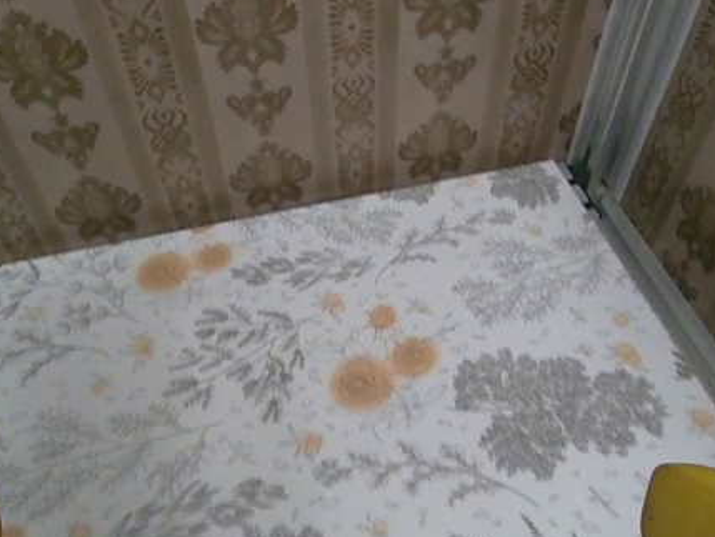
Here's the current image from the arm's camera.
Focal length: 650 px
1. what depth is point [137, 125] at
Approximately 46.2 centimeters.
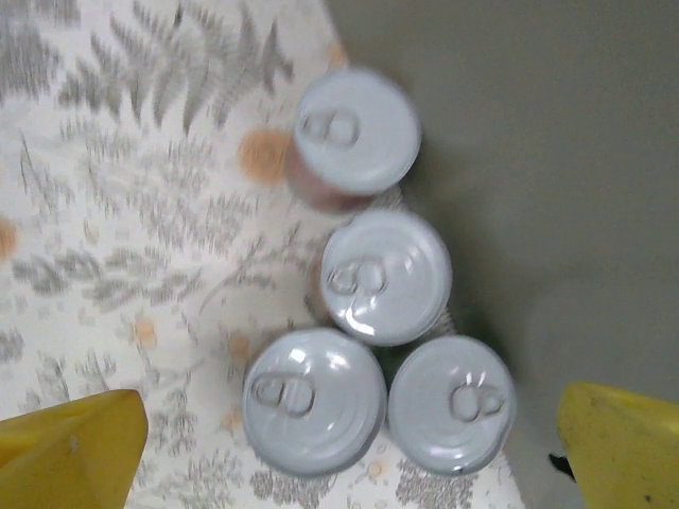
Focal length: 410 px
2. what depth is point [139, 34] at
Approximately 28.1 centimeters.
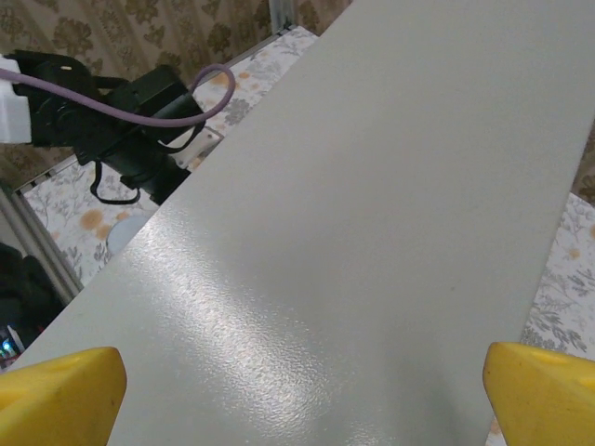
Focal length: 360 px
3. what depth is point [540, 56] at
Approximately 27.7 centimeters.
